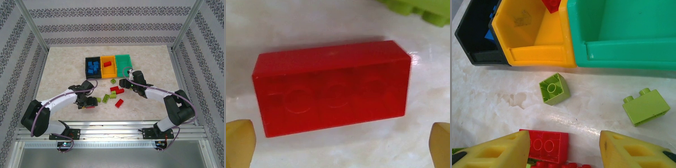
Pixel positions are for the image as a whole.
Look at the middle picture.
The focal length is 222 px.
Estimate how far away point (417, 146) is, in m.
0.151
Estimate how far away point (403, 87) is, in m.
0.099
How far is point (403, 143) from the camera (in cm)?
14.7
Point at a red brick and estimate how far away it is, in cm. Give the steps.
Pixel: (333, 86)
Edges: (256, 96), (409, 73)
Size in pixels = sqrt((409 - 256)^2 + (96 - 73)^2) = 155 px
True size ≈ 6.4 cm
Distance = focal length * true size / size in pixels = 222 * 6.4 / 155 = 9.2 cm
